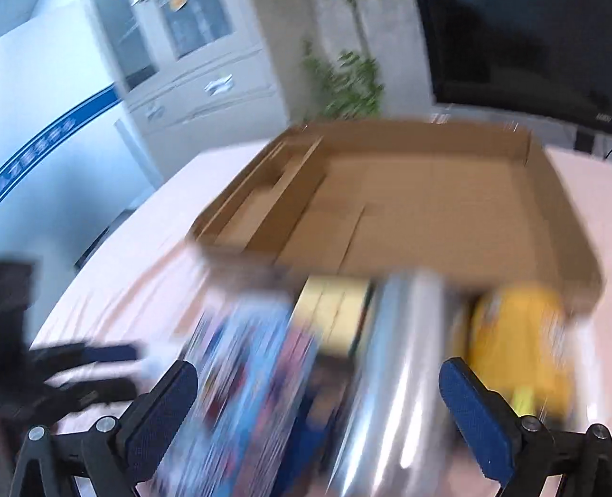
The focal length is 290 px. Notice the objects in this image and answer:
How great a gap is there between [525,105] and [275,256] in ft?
2.829

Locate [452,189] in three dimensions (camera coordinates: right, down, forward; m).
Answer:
(0.224, -0.095, 0.407)

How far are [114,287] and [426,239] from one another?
1.900 ft

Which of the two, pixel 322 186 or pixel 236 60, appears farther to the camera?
pixel 236 60

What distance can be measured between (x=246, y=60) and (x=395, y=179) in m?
0.728

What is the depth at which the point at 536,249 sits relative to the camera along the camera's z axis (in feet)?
0.931

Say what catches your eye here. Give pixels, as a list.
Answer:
- white cabinet (183, 41)
- blue toy box (245, 402)
- silver box (397, 388)

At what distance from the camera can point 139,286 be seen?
484mm

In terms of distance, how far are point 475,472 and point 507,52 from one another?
0.955 metres

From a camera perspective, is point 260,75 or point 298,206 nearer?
point 298,206

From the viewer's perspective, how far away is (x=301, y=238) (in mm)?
417

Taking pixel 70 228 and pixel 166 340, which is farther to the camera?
pixel 70 228

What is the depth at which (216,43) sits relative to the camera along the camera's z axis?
2.664 ft

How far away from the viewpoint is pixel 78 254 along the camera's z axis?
1.503 meters

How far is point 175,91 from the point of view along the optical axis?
1.015 meters

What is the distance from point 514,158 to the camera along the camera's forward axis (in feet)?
1.335

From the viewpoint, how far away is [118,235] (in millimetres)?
680

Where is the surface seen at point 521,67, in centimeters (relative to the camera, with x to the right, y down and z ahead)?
(60.9, -54.5, 55.1)
